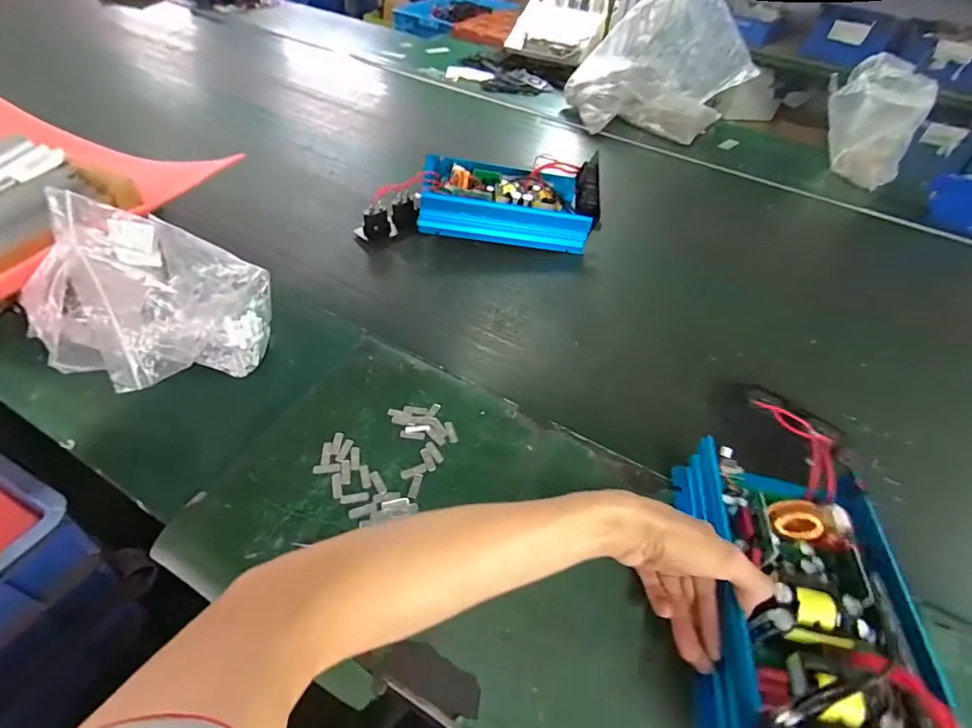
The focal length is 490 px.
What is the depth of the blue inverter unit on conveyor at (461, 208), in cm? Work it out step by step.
Edge pixels: (362, 213), (600, 211)
True span ≈ 38.6 cm
Span in pixels = sqrt((600 - 362)^2 + (213 - 211)^2) = 238 px
Depth = focal length * true span / span in pixels = 490 * 38.6 / 238 = 79.5 cm
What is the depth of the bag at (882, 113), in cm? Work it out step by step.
Edge pixels: (900, 57), (838, 175)
True span ≈ 25.6 cm
Span in pixels = sqrt((900 - 838)^2 + (175 - 57)^2) = 133 px
Depth = focal length * true span / span in pixels = 490 * 25.6 / 133 = 94.3 cm
